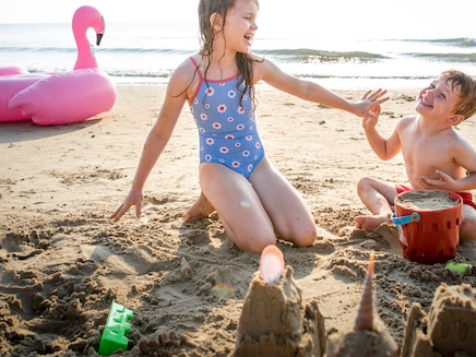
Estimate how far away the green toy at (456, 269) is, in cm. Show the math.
Opposite edges: (444, 266), (471, 269)
Real size ≈ 15.3 cm
Size in the image = √((471 − 444)² + (269 − 266)²) = 27 px
Focal length ≈ 490 px
Distance from the camera = focal length × real size ÷ size in the image = 490 × 15.3 ÷ 27 = 277.7 cm
